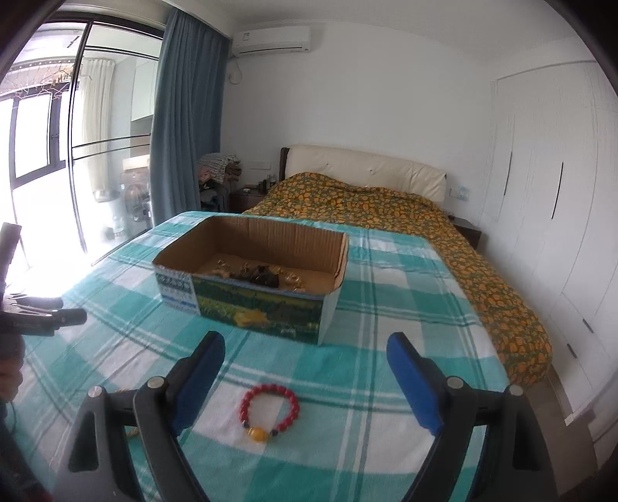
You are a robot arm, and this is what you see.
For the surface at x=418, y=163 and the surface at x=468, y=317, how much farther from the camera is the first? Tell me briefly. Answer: The surface at x=418, y=163 is 1.71 meters farther back.
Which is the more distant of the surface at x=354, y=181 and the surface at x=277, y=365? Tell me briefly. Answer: The surface at x=354, y=181 is the farther one.
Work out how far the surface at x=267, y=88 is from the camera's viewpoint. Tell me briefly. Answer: It's 2.01 meters away.
